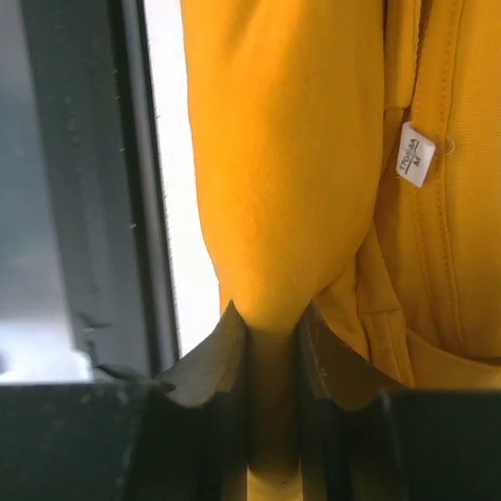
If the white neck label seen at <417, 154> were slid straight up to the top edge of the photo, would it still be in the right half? yes
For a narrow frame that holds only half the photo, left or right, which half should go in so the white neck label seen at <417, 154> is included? right
